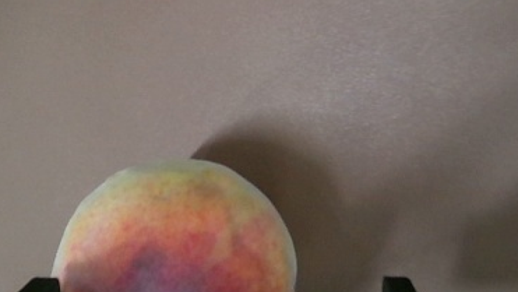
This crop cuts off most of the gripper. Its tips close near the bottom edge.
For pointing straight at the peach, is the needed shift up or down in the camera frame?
up
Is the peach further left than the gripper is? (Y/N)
Y
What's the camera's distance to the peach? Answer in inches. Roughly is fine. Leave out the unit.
5
